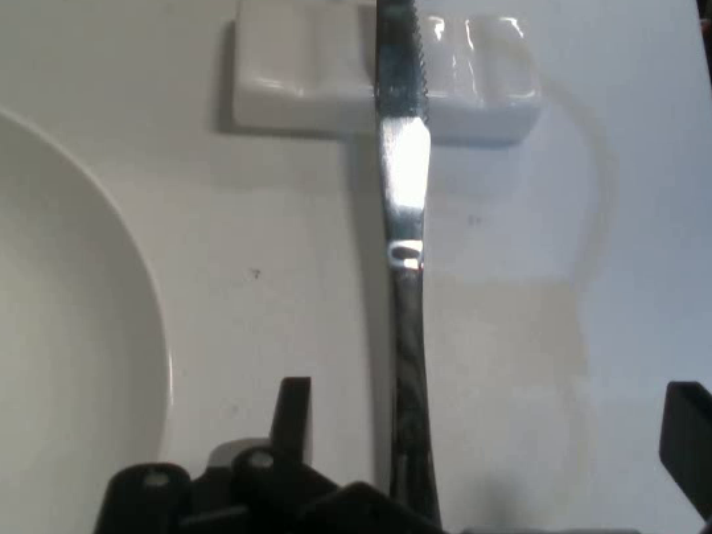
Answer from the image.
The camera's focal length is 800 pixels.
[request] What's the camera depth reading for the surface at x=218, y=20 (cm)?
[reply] 28.4 centimeters.
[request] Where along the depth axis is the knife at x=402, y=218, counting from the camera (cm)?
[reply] 26.1 centimeters.
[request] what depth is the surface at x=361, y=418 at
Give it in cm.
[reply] 24.7 centimeters.
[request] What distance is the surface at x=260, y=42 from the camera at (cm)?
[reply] 26.0 centimeters.
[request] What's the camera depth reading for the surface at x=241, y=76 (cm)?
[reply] 25.4 centimeters.
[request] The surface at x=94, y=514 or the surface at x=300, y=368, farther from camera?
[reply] The surface at x=300, y=368.
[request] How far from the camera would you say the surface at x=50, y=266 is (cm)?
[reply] 23.5 centimeters.
